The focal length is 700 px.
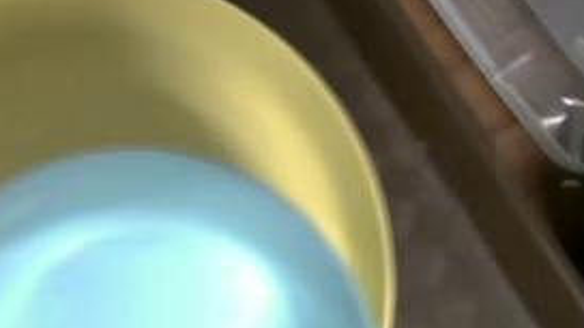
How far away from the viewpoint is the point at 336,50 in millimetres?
237

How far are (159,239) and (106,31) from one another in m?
0.067

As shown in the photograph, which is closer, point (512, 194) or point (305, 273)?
point (305, 273)

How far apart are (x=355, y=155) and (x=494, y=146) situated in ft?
0.168

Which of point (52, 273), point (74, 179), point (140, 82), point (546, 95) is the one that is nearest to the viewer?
point (74, 179)

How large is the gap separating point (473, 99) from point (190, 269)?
0.110 meters

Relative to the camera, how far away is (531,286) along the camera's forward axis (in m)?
0.231

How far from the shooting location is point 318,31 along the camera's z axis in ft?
0.777

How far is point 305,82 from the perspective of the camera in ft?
0.695

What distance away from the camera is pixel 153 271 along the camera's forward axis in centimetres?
20.4

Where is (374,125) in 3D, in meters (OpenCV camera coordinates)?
(0.026, -0.013, 0.234)

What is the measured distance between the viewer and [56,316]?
0.199m

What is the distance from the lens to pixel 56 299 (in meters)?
0.198

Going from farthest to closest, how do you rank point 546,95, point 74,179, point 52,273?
point 546,95 → point 52,273 → point 74,179

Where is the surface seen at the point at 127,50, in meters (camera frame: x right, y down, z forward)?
(-0.052, -0.035, 0.214)

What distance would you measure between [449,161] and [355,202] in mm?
42

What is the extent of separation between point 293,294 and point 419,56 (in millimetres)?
90

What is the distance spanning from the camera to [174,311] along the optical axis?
0.680 ft

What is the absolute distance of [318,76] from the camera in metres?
0.234

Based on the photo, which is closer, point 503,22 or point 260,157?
point 260,157

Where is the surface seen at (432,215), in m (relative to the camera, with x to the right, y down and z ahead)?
(0.045, 0.017, 0.233)

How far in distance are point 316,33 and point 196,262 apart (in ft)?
0.286

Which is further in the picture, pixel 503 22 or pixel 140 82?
pixel 503 22
